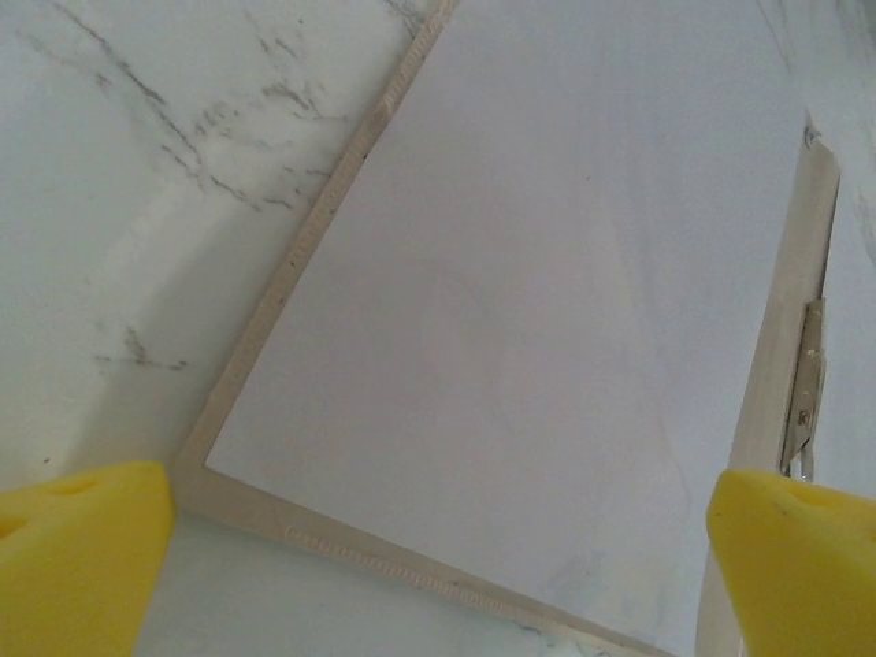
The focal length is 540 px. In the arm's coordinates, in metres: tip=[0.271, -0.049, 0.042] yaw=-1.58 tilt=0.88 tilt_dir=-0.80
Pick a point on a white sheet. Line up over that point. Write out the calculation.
White sheet: pixel (497, 382)
Spot straight below the gripper: (349, 464)
Error right in the image ≈ 0.046 m
Error up in the image ≈ 0.016 m
Image right, in the arm's axes = (cos(yaw), sin(yaw)) = (cos(-1.58), sin(-1.58)) = (-0.009, -1.000)
Image up, in the arm's axes = (-sin(yaw), cos(yaw)) = (1.000, -0.009)
Move = error right × image right + error up × image up = 0.046 × (-0.009, -1.000) + 0.016 × (1.000, -0.009) = (0.016, -0.046) m
Target = tip + move = (0.271, -0.049) + (0.016, -0.046) = (0.287, -0.095) m
Length of the move = √(0.016² + (-0.046)²) = 0.049 m
Already lined up (within 0.02 m)? 0.049 ≥ 0.02, so no
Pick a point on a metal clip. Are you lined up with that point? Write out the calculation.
Metal clip: pixel (798, 459)
Spot straight below the gripper: (349, 464)
Error right in the image ≈ 0.278 m
Error up in the image ≈ -0.029 m
Image right, in the arm's axes = (cos(yaw), sin(yaw)) = (cos(-1.58), sin(-1.58)) = (-0.009, -1.000)
Image up, in the arm's axes = (-sin(yaw), cos(yaw)) = (1.000, -0.009)
Move = error right × image right + error up × image up = 0.278 × (-0.009, -1.000) + (-0.029) × (1.000, -0.009) = (-0.032, -0.278) m
Target = tip + move = (0.271, -0.049) + (-0.032, -0.278) = (0.239, -0.327) m
Length of the move = √((-0.032)² + (-0.278)²) = 0.280 m
Lined up (within 0.02 m)? 0.280 ≥ 0.02, so no
